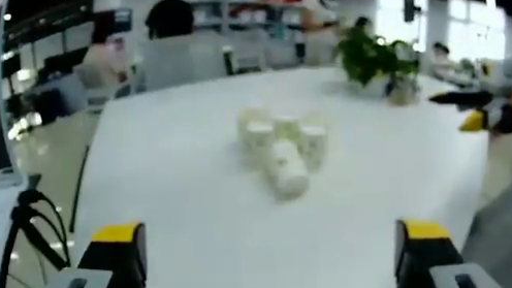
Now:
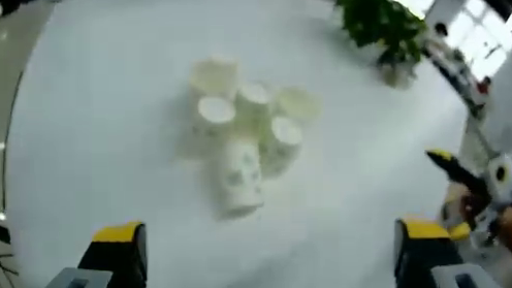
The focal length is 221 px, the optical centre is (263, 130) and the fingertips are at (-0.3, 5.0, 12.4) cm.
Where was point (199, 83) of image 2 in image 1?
[243, 118]
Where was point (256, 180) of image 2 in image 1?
[299, 161]
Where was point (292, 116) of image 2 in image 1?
[316, 123]
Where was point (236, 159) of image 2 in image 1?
[280, 151]
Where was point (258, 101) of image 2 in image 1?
[289, 120]
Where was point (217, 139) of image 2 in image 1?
[264, 147]
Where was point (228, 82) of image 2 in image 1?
[264, 116]
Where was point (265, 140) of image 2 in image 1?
[300, 141]
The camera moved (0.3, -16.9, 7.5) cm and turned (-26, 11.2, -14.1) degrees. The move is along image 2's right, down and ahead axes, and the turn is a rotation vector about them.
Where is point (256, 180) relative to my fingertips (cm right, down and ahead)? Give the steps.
Same point in image 1: (299, 161)
Lens distortion: small
Without the rotation = (299, 161) rotated by (26, -11.2, 14.1) degrees = (260, 62)
Shift in y = 62 − 180 = -118 px
Pixels from centre = 62 − 130 = -68 px
Depth = (focal length × move down − pixels from centre × move ahead) ÷ shift = (221 × (-16.9) − (-68) × 7.5) ÷ (-118) = (-3734.9 − (-510)) ÷ (-118) = -3224.9 ÷ (-118) = 27.3 cm
Right of the camera = (x − centre x) × depth ÷ focal length = (256 − 263) × 27.3 ÷ 221 = -0.9 cm
Down from the camera = (y − centre y) × depth ÷ focal length = (180 − 130) × 27.3 ÷ 221 = 6.2 cm
Offset = (right, down, depth) − fingertips = (-0.9, 6.2, 27.3) − (-0.3, 5.0, 12.4) = (-0.6, 1.2, 14.9) cm
If I closed now, would that point be between the fingertips? no
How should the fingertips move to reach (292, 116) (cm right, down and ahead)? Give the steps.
Same point in image 1: (316, 123)
Lens distortion: small
Without the rotation = (316, 123) rotated by (26, -11.2, 14.1) degrees = (288, 26)
Shift in y = 26 − 116 = -90 px
Pixels from centre = 26 − 130 = -104 px
Depth = (focal length × move down − pixels from centre × move ahead) ÷ shift = (221 × (-16.9) − (-104) × 7.5) ÷ (-90) = (-3734.9 − (-780)) ÷ (-90) = -2954.9 ÷ (-90) = 32.8 cm
Right of the camera ≈ 4.4 cm
Down from the camera ≈ -2.2 cm
Offset = (right, down, depth) − fingertips = (4.4, -2.2, 32.8) − (-0.3, 5.0, 12.4) = (4.7, -7.2, 20.4) cm
If I closed now, would that point be between the fingertips? no
